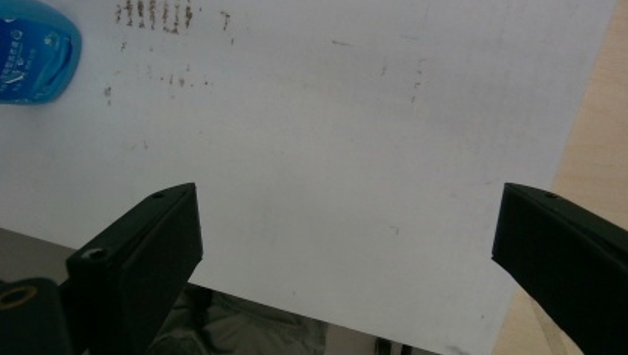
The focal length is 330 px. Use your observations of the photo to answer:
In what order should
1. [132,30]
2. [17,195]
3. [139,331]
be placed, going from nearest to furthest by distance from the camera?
[139,331] → [132,30] → [17,195]

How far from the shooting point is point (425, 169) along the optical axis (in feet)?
0.856

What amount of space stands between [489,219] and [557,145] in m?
0.073

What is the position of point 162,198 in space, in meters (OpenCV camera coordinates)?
(-0.039, 0.005, 0.085)

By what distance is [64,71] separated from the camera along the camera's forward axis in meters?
0.288

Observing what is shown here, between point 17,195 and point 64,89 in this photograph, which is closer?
point 64,89

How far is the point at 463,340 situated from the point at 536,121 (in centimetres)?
18.8

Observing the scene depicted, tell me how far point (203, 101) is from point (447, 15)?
20.6 centimetres

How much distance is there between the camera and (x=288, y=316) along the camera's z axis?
0.448 meters

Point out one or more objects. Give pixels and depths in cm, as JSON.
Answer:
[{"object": "bottle", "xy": [34, 49], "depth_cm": 25.9}]

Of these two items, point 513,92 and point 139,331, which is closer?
point 139,331

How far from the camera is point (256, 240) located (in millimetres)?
296

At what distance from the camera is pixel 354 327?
0.293m

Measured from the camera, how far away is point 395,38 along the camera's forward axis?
0.250 metres

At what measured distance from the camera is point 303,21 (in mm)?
259

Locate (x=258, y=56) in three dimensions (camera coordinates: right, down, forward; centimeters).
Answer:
(-4.6, -9.9, 27.0)

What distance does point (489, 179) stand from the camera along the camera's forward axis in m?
0.254

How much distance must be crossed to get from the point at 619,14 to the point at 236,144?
11.94 inches
